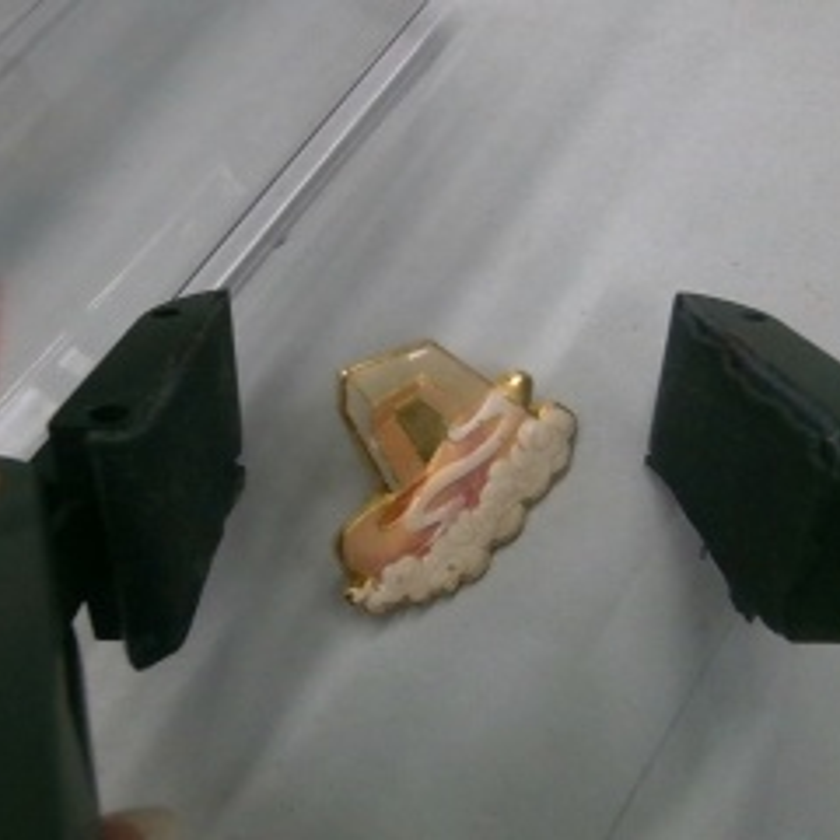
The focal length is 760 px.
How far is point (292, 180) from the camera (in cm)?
12.3
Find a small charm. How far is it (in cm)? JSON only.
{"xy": [467, 446], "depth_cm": 10.0}
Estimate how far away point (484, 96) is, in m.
0.13
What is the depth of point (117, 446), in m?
0.07
